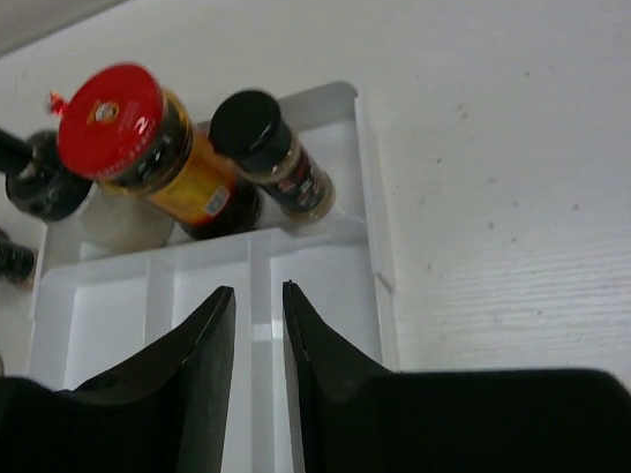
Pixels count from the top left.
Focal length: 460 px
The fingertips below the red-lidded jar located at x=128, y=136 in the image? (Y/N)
Y.

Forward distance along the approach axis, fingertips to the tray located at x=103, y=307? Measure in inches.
4.4

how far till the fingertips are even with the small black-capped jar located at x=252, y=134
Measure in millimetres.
107

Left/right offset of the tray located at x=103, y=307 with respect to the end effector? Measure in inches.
5.2 to the left

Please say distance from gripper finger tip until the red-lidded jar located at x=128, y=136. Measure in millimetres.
119

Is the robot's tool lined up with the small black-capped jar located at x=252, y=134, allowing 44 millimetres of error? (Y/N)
Y.

